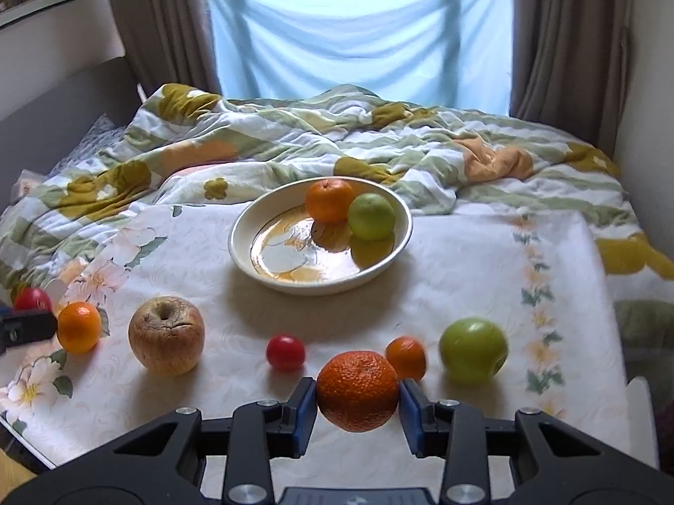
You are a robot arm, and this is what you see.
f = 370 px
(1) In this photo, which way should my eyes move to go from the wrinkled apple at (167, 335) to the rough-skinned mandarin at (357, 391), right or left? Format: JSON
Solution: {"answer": "right"}
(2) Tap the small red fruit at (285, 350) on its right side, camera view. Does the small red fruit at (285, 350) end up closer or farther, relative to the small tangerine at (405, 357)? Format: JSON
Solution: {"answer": "farther"}
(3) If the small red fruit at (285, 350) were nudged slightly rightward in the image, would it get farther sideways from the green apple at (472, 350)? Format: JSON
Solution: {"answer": "no"}
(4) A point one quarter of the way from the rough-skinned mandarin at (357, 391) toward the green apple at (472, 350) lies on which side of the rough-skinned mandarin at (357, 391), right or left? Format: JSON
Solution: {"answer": "right"}
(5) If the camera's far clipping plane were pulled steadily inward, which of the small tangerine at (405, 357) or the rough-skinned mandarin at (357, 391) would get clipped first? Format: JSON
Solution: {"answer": "the small tangerine"}
